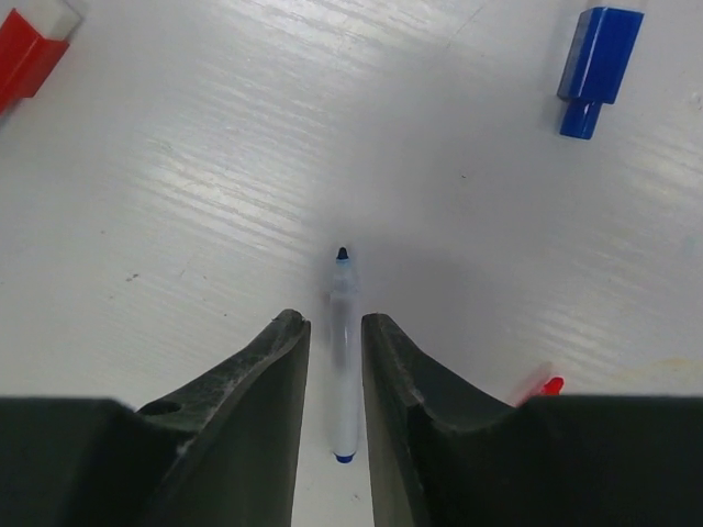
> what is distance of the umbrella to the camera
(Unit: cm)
I can't spot any umbrella.
> At which pixel can you see a blue-tipped pen, and how far away, in cm?
column 345, row 362, 17.6cm
> What depth does the camera see the spot at column 456, row 143 at? (Unit: cm)
Depth: 14.6cm.
> what is distance of the spot at column 643, row 425 to the camera
(Unit: cm)
Approximately 3.3cm.
